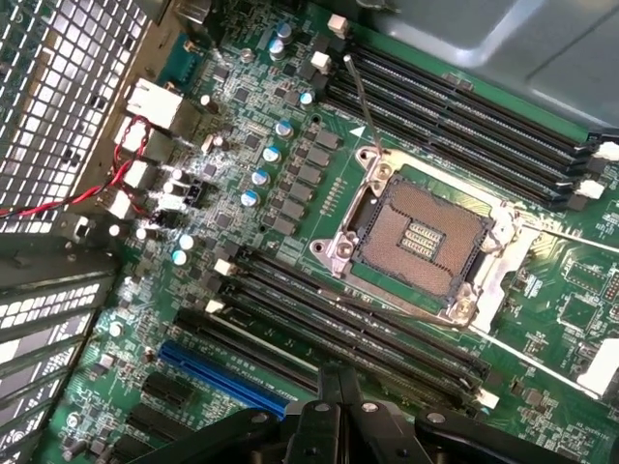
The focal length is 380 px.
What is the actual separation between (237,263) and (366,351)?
0.083 metres

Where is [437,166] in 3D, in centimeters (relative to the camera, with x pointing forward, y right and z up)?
(20.5, 6.9, 3.8)

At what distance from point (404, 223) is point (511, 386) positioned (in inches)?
4.13

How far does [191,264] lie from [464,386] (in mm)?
161

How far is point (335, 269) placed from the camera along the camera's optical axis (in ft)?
0.680

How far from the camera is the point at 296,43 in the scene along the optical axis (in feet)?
0.682

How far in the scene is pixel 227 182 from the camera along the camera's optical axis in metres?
0.211

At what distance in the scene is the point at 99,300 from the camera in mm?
210

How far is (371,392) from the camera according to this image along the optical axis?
20.5 centimetres

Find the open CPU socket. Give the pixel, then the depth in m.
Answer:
[421, 237], 0.205 m

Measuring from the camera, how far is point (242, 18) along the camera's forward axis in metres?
0.210

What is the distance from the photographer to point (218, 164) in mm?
212

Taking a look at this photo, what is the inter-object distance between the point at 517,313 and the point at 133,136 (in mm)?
218

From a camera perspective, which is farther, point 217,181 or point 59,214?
point 217,181

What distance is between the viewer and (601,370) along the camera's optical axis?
155 millimetres

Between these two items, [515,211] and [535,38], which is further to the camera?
[515,211]

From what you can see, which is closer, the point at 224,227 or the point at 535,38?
the point at 535,38

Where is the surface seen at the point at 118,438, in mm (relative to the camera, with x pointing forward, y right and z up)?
(216, -109, -116)
